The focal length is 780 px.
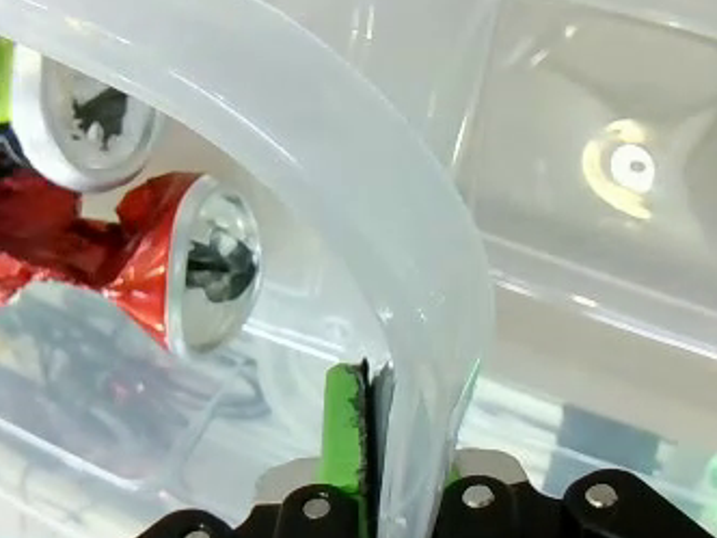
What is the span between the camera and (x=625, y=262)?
1.007 ft

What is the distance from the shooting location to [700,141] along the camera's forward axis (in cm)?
25.9

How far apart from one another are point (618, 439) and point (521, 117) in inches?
7.14

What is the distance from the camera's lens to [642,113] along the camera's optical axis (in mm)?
262

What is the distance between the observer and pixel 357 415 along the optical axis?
13.4 cm

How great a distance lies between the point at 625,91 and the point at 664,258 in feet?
0.25

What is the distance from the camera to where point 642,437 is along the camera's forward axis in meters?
0.37

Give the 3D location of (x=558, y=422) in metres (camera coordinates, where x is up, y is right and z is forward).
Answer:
(-0.077, 0.099, 0.377)

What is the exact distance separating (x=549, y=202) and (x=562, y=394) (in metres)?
0.11

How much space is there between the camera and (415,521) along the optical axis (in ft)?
0.40

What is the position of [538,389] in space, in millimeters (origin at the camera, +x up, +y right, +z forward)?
(-60, 88, 374)

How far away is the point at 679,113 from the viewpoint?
10.05 inches

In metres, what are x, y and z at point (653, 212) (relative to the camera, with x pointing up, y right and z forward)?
(0.021, 0.113, 0.286)

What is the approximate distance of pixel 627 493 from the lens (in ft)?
0.36

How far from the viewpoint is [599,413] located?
1.211 feet
